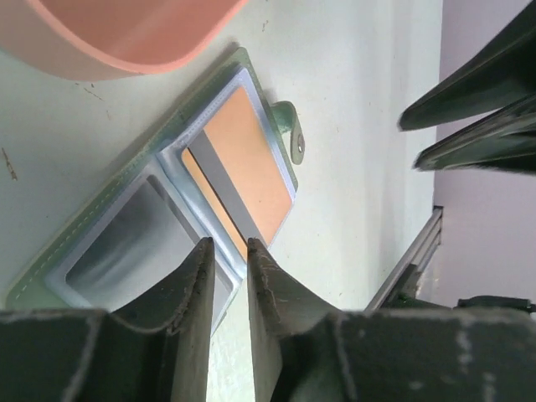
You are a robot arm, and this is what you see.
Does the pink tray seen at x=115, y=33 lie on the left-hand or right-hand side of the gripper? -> left
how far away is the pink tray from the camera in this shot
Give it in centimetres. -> 13.2
